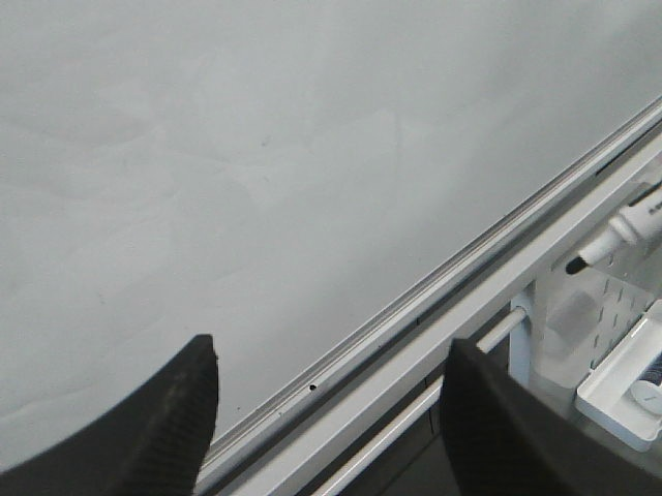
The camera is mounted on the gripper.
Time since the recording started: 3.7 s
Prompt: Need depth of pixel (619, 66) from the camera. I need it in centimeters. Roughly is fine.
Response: 34

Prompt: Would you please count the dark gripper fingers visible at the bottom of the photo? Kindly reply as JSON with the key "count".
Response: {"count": 2}

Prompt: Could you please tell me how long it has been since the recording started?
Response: 3.7 s

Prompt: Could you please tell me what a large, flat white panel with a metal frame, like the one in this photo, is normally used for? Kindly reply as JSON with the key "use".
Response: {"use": "writing or drawing on with dry-erase markers"}

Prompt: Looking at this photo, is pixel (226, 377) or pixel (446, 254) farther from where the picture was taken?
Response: pixel (446, 254)

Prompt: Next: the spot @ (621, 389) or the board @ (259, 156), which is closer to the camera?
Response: board

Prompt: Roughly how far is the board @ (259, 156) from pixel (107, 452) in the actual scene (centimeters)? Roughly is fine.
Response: 12

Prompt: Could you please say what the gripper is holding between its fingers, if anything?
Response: Nothing

